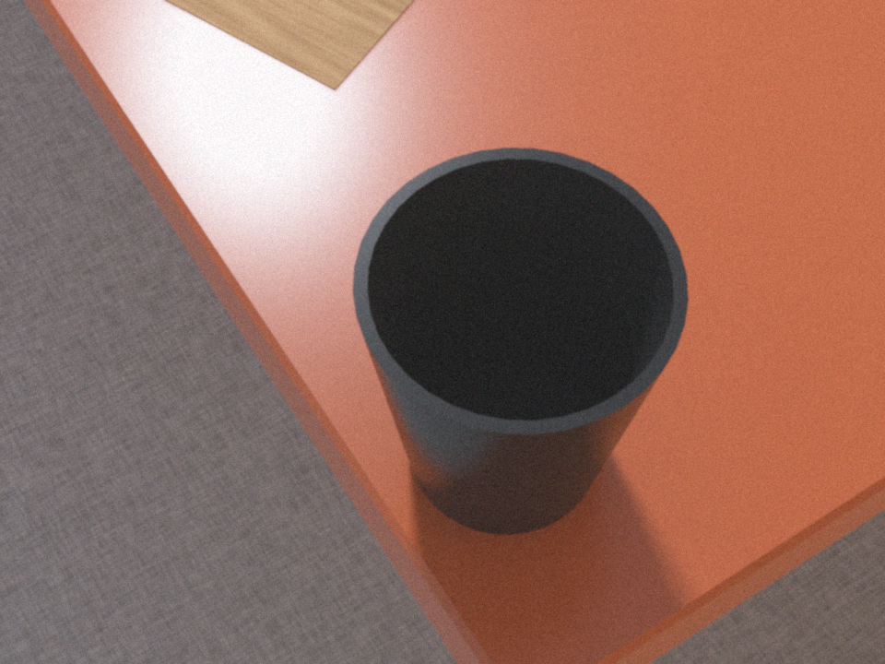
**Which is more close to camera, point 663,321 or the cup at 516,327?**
point 663,321

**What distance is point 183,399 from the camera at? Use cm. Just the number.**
112.0

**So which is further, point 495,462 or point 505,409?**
point 505,409

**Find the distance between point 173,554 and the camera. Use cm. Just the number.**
105.8

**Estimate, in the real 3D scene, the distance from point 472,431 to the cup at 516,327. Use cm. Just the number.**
8.0

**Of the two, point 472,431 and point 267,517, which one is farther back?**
point 267,517

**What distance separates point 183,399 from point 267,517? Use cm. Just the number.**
12.0

